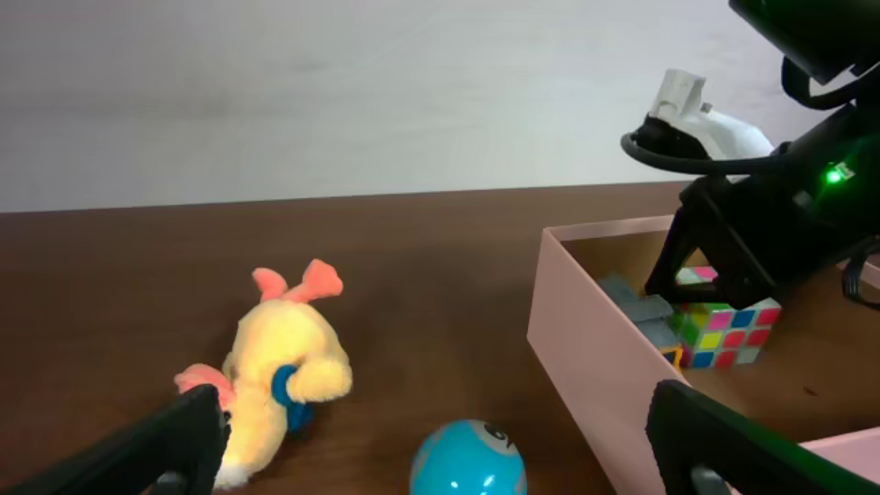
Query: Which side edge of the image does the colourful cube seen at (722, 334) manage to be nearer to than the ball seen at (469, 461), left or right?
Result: right
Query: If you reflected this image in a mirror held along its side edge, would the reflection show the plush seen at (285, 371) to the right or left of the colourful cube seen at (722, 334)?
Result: right
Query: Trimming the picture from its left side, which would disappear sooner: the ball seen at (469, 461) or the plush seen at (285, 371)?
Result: the plush
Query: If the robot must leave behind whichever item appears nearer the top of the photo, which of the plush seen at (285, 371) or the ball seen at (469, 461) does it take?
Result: the ball
